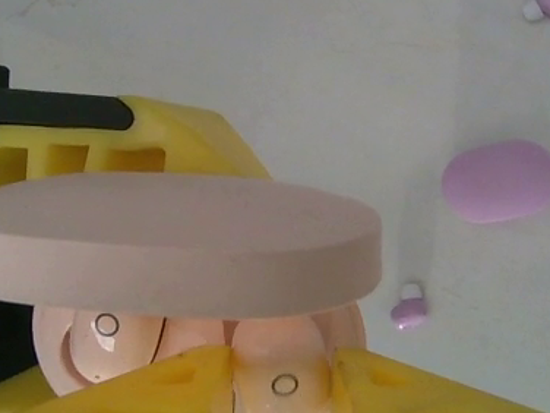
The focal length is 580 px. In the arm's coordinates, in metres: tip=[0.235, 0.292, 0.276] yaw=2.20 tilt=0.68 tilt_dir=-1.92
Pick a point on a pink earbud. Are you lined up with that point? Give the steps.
Pink earbud: pixel (287, 394)
Going straight down, the gripper lands at: (281, 372)
Gap right in the picture ≈ 0.004 m
Gap up in the picture ≈ -0.002 m
Picture right, in the arm's axes = (cos(yaw), sin(yaw)) = (cos(2.20), sin(2.20)) = (-0.589, 0.808)
Picture up, in the arm's axes = (-sin(yaw), cos(yaw)) = (-0.808, -0.589)
Move = gap right × picture right + gap up × picture up = 0.004 × (-0.589, 0.808) + (-0.002) × (-0.808, -0.589) = (-0.001, 0.004) m
New position = tip + move = (0.235, 0.292) + (-0.001, 0.004) = (0.234, 0.296) m
Length of the move = √((-0.001)² + 0.004²) = 0.004 m
Lined up (within 0.02 m)? 0.004 < 0.02, so yes
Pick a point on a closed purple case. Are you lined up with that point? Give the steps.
Closed purple case: pixel (499, 180)
Going straight down, the gripper lands at: (281, 372)
Gap right in the picture ≈ 0.020 m
Gap up in the picture ≈ 0.044 m
Picture right, in the arm's axes = (cos(yaw), sin(yaw)) = (cos(2.20), sin(2.20)) = (-0.589, 0.808)
Picture up, in the arm's axes = (-sin(yaw), cos(yaw)) = (-0.808, -0.589)
Move = gap right × picture right + gap up × picture up = 0.020 × (-0.589, 0.808) + 0.044 × (-0.808, -0.589) = (-0.047, -0.010) m
New position = tip + move = (0.235, 0.292) + (-0.047, -0.010) = (0.188, 0.282) m
Length of the move = √((-0.047)² + (-0.010)²) = 0.048 m
Lined up (within 0.02 m)? 0.048 ≥ 0.02, so no
